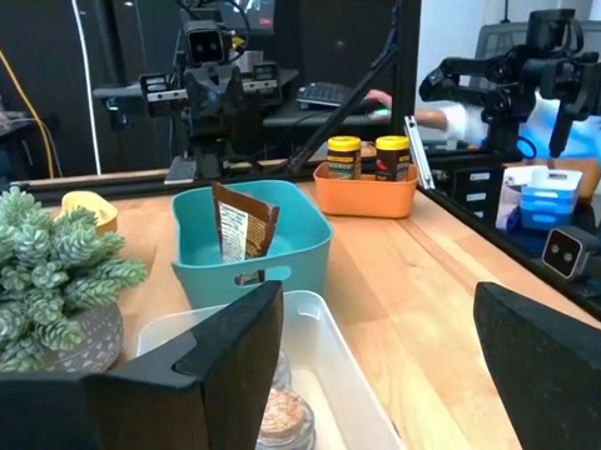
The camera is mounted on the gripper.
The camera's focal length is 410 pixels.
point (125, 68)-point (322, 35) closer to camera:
Point (125, 68).
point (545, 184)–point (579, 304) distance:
49.3 inches.
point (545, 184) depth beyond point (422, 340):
42.9 inches.
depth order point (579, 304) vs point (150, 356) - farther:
Point (579, 304).
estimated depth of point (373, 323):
14.7 inches.
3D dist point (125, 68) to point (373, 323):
42.2 inches.
